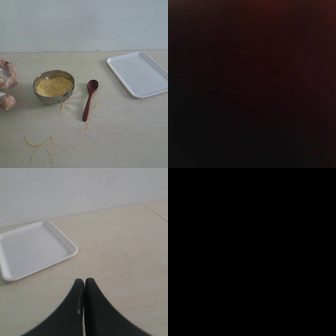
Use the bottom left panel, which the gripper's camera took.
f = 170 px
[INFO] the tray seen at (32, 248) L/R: Left.
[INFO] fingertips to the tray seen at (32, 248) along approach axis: 0.375 meters.
